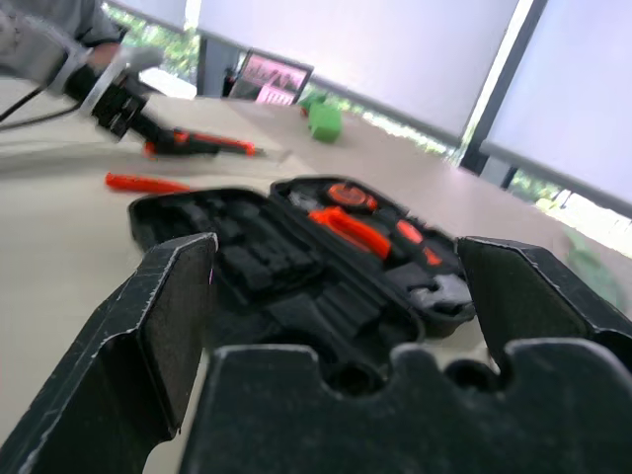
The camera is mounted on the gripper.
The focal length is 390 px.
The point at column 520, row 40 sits 77.5 centimetres from the camera.
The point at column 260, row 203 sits 40.3 centimetres from the camera.
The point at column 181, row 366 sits 7.2 centimetres from the camera.
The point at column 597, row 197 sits 70.2 centimetres from the camera.
